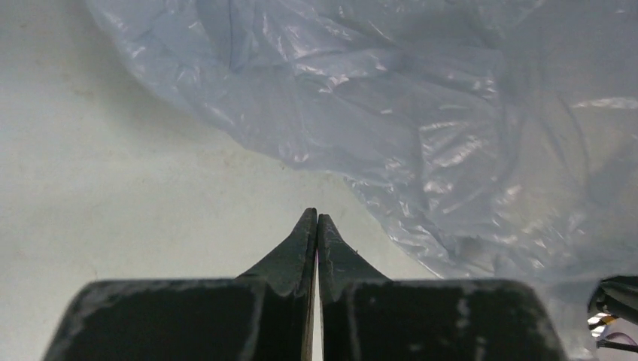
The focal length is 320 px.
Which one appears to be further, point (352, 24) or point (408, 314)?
point (352, 24)

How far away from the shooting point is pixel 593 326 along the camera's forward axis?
431 mm

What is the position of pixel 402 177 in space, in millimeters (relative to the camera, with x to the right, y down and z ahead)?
(57, -3, 224)

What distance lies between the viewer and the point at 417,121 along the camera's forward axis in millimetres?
218

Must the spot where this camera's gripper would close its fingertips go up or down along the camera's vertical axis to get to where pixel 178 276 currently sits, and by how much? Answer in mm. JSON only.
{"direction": "down", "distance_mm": 33}

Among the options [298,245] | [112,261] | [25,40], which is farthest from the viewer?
[112,261]

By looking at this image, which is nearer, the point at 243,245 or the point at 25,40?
the point at 25,40

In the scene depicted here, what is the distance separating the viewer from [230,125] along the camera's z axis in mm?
166

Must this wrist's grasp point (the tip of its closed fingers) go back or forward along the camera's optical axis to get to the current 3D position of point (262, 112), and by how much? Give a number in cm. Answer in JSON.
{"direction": "forward", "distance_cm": 2.3}

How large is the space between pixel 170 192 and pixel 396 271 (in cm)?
17.1

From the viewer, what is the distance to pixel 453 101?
0.741ft

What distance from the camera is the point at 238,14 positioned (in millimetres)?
156

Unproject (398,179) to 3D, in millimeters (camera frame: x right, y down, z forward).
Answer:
(54, -2, 223)

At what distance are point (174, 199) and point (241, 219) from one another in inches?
1.46

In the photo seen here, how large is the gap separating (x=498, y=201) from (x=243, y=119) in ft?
0.702

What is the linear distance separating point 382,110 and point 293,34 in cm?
7.2

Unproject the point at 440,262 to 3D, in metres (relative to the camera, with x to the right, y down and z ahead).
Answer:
(0.095, 0.063, 0.255)

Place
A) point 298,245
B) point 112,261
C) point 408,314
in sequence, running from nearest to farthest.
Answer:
point 408,314, point 298,245, point 112,261

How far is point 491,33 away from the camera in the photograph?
0.757 feet

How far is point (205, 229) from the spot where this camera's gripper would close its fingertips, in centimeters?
6.5

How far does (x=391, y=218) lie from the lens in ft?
0.750

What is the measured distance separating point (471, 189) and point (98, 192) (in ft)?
0.792

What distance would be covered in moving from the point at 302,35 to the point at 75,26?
101 millimetres

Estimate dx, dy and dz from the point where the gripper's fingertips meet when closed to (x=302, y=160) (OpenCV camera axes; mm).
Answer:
(-9, -30, 39)

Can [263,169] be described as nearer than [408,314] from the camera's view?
No

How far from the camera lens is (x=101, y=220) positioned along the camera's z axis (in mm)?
150

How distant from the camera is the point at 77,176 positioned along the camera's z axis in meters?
0.142
